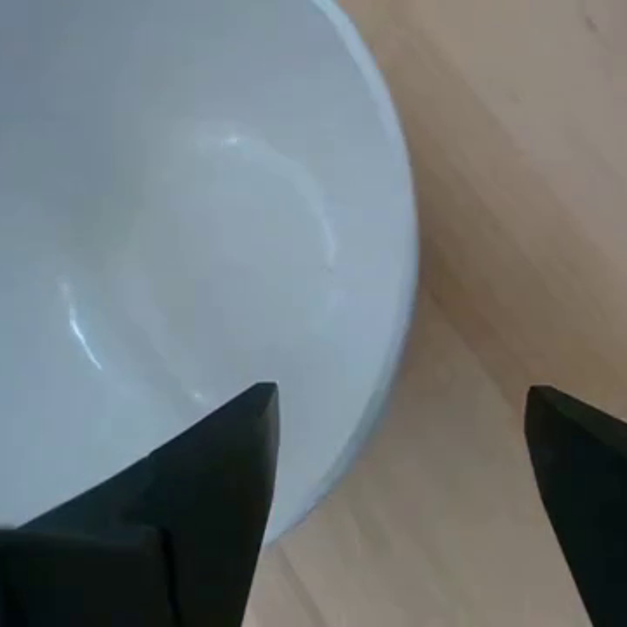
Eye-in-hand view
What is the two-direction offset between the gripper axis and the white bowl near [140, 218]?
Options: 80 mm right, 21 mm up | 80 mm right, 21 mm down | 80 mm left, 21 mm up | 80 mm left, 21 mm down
80 mm left, 21 mm up
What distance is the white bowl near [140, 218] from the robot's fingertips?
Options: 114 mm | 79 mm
114 mm
